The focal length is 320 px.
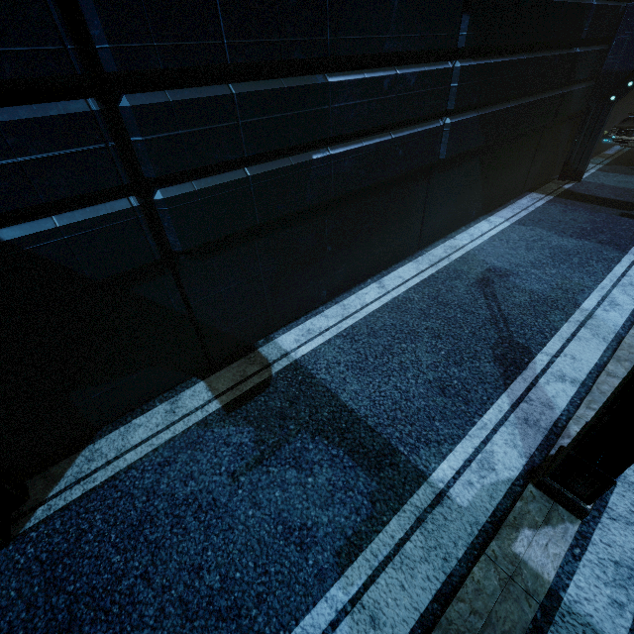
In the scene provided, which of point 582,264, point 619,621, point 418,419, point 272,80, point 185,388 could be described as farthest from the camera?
point 582,264

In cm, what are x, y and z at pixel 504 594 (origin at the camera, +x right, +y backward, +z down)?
(184, -310, 272)

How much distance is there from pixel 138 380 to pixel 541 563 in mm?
5534

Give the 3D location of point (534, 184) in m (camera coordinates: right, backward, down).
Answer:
(8.04, -11.73, -4.89)

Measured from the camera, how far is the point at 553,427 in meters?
4.47

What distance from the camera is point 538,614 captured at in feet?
9.87

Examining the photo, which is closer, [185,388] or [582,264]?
[185,388]

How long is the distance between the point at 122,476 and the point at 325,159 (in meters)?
5.43

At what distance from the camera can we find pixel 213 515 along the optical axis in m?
3.83

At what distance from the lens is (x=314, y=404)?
4.97 m

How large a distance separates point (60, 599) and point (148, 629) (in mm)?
1048

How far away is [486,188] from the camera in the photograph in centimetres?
943

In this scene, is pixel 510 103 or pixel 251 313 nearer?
pixel 251 313

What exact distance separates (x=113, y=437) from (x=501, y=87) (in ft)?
34.0

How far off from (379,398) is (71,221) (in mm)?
4538

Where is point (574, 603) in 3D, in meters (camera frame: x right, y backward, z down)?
(2.48, -3.05, 2.76)

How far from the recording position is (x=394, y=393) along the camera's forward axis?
16.5 ft

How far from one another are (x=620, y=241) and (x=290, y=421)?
387 inches

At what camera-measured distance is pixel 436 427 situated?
455cm

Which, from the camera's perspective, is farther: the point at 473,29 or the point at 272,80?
the point at 473,29

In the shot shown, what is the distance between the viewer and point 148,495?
159 inches

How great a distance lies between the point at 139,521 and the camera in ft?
12.5

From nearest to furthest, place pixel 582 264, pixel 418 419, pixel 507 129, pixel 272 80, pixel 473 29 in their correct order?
pixel 272 80 → pixel 418 419 → pixel 473 29 → pixel 582 264 → pixel 507 129
